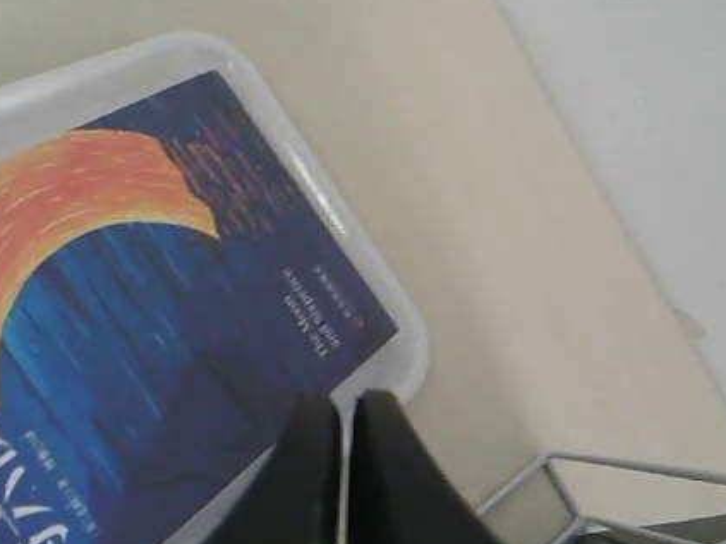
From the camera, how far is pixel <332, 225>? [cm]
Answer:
about 39.3 centimeters
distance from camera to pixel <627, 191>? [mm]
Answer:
about 511 millimeters
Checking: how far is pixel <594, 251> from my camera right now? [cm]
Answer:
about 49.7 centimeters
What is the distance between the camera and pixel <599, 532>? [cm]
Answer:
about 40.4 centimeters
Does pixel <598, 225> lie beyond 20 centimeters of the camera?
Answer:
yes
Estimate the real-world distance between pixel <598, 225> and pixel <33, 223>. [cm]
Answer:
about 32.6 centimeters
